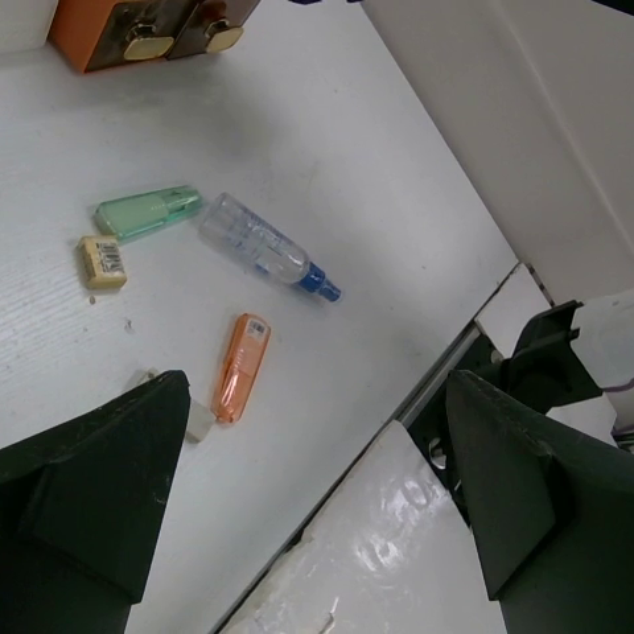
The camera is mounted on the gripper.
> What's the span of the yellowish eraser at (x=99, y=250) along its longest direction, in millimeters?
Looks like 34 millimeters.
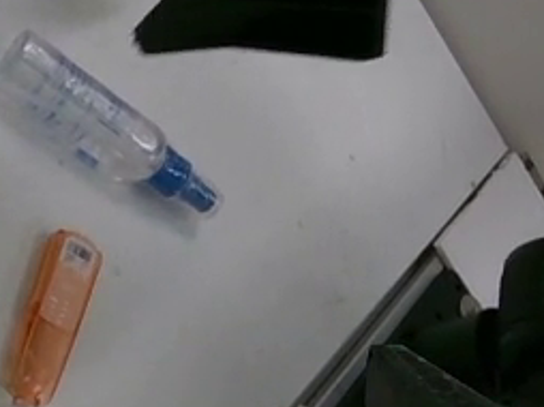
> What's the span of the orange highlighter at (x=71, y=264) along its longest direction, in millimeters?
Looks like 83 millimeters.
